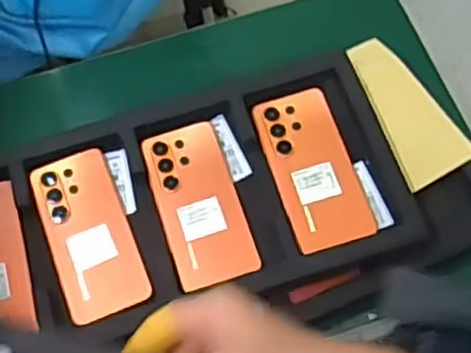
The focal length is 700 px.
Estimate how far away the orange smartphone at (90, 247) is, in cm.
67.6
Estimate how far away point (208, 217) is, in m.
0.68
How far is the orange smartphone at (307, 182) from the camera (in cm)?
69.4
